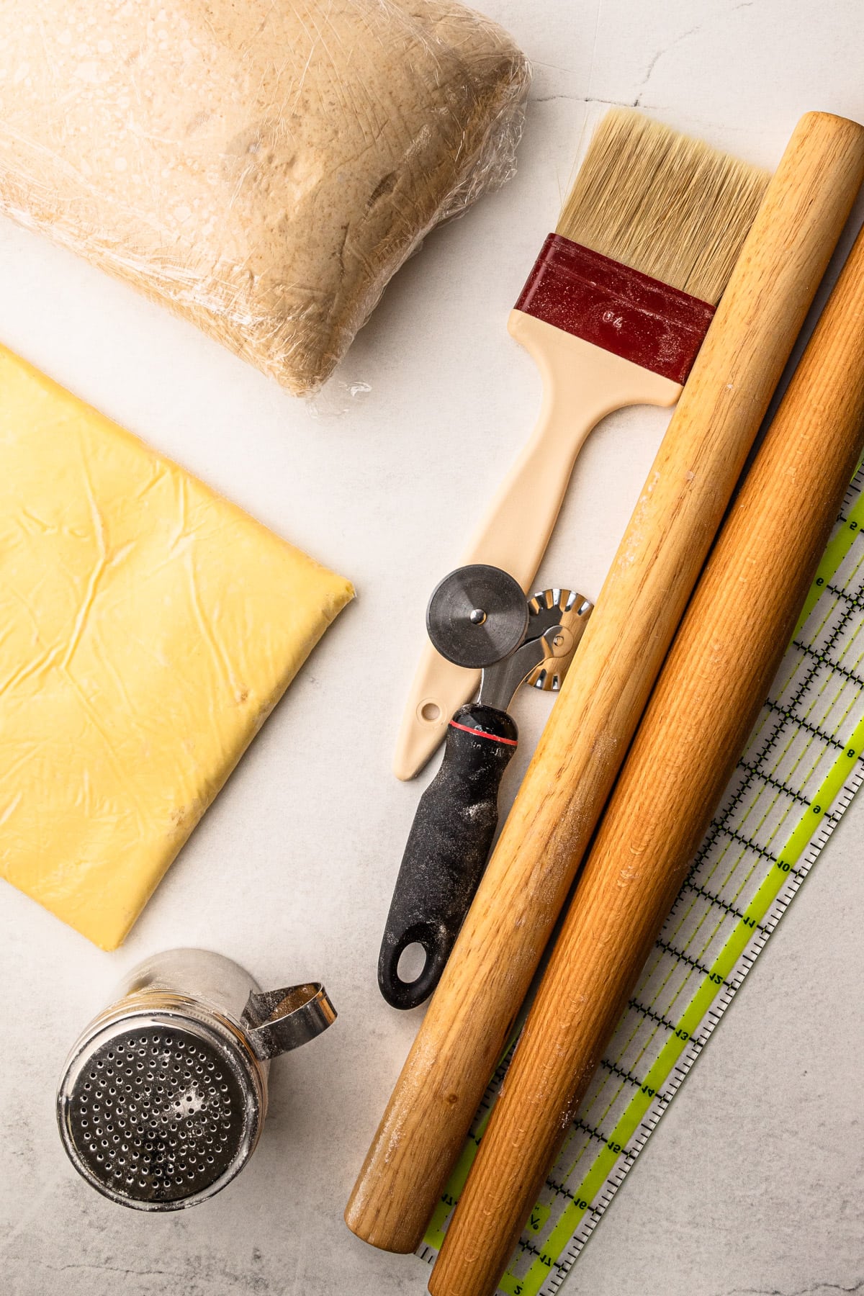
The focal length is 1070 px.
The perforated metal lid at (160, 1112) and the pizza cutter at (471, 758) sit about sixteen centimetres from each other.
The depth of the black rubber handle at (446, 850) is thirty-nine centimetres.
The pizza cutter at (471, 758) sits thirty-nine centimetres from the camera.
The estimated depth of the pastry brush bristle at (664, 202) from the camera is forty-one centimetres.
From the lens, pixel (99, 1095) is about thirty-six centimetres away.
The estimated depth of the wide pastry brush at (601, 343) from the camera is forty-one centimetres.
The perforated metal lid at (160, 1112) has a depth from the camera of thirty-six centimetres.
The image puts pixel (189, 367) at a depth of forty-three centimetres.
